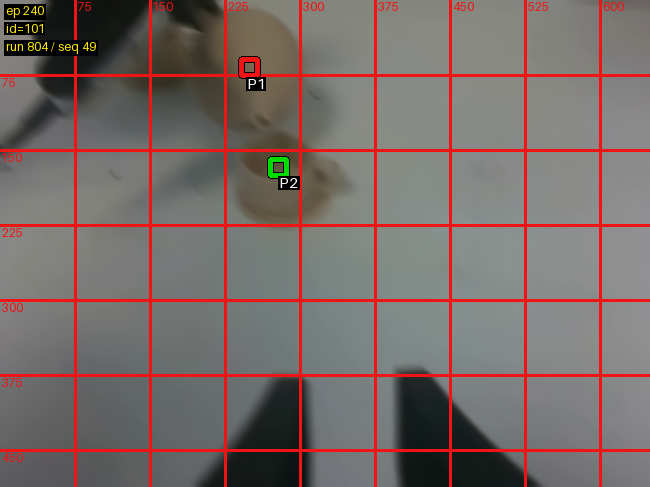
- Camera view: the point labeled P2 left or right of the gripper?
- For the point labeled P2, it's left.
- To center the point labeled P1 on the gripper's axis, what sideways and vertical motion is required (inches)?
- Needs 2.0 inches to the left and 1.1 inches up to point at the point labeled P1.
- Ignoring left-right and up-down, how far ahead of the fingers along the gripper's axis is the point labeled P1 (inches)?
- About 12.7 inches.
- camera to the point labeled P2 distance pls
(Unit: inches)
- The camera is 18.7 inches from the point labeled P2.
